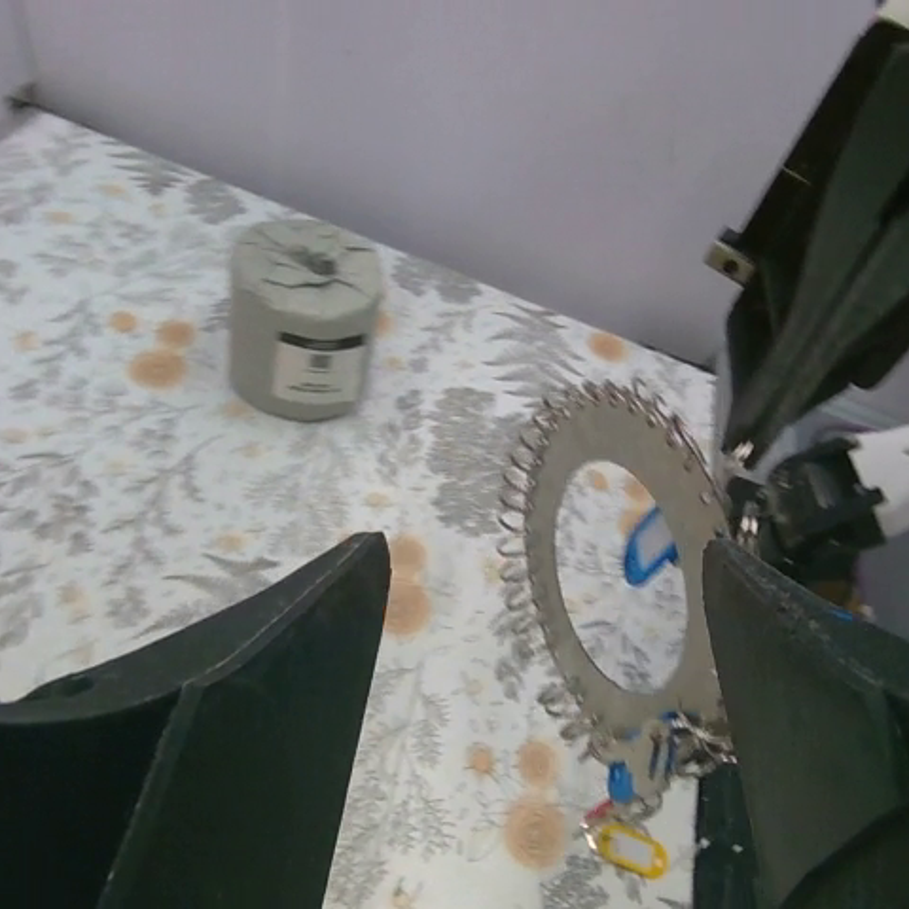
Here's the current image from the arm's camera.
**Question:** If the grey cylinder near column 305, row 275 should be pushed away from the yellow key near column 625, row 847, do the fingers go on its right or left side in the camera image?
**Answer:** right

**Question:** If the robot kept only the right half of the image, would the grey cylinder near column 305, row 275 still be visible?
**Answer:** no

